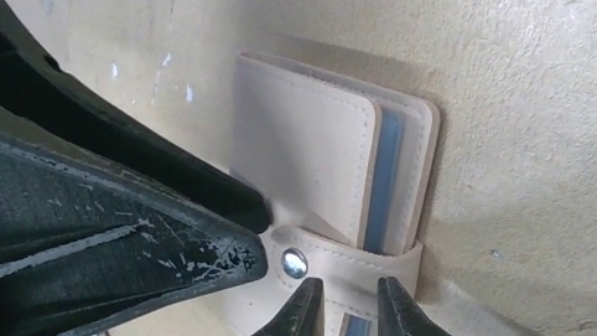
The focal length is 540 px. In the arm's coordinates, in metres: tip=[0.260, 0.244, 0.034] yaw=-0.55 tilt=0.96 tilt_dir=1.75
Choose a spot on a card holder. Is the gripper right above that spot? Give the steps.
Card holder: at (336, 168)
Going straight down, the gripper lands at: (361, 283)
Offset right in the image ≈ -0.010 m
Offset up in the image ≈ 0.031 m
Image right, in the arm's axes = (cos(yaw), sin(yaw)) = (cos(-0.55), sin(-0.55)) = (0.853, -0.523)
Image up, in the arm's axes = (-sin(yaw), cos(yaw)) = (0.523, 0.853)
Move = offset right · image right + offset up · image up = -0.010 · (0.853, -0.523) + 0.031 · (0.523, 0.853) = (0.008, 0.032) m
Goal = tip + move = (0.260, 0.244) + (0.008, 0.032) = (0.268, 0.276) m
Length of the move = √(0.008² + 0.032²) = 0.033 m
Lined up (within 0.02 m)? 0.033 ≥ 0.02, so no
